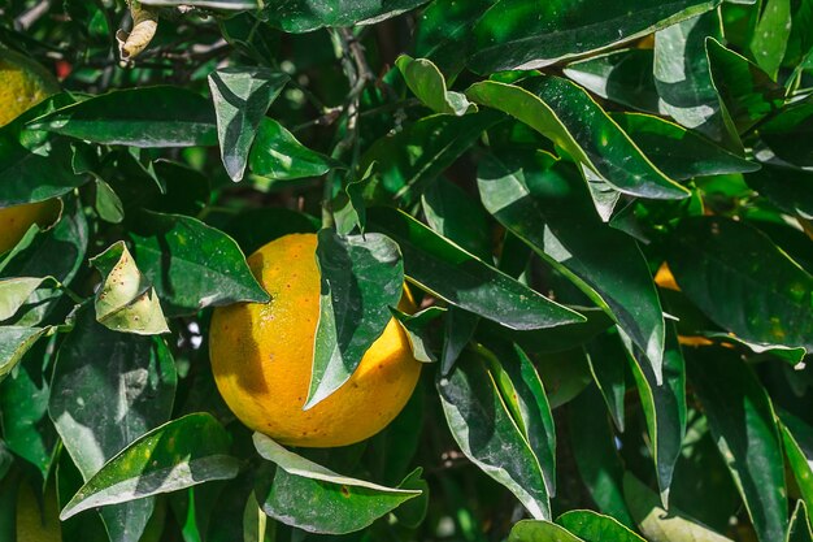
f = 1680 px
Prompt: How far from the camera would you say the orange fruit at (287,356) is? I need it in inches.
Response: About 23.0 inches

Prompt: does the spot at pixel (390,456) sit further than 40 inches away from the lens
Response: No

Prompt: From where this photo was taken, how far away is the spot at pixel (394,373)? I need it in inches.
Response: About 23.4 inches

Prompt: Q: distance between the green leaf at (574,242) and the orange fruit at (287,356)? I need it in inches.
Response: About 4.3 inches

Prompt: What distance separates the spot at pixel (146,367) from the spot at pixel (794,91)? I need it in inches.
Response: About 10.2 inches

Prompt: From this vantage point, how far off is the green leaf at (574,242)? I need it in inches.
Response: About 23.6 inches

Prompt: How far apart, point to point, are the spot at pixel (390,456) and the spot at pixel (394,373)? I need it in inches.
Response: About 3.9 inches

